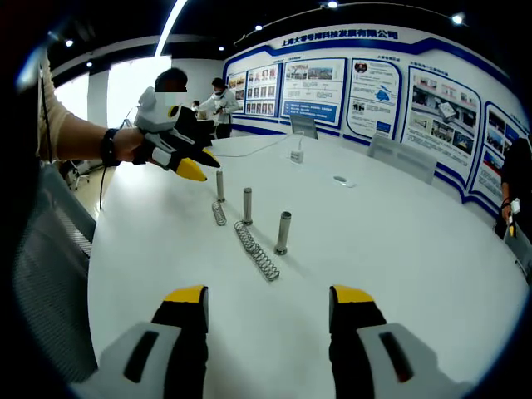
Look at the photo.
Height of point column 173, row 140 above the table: 4.4 in
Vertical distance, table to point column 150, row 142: 4.9 in
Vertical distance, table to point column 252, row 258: 0.0 in
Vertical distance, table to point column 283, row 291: 0.0 in
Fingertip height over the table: 1.8 in
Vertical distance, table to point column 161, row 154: 4.2 in
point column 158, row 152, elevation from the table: 4.3 in
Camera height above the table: 6.4 in
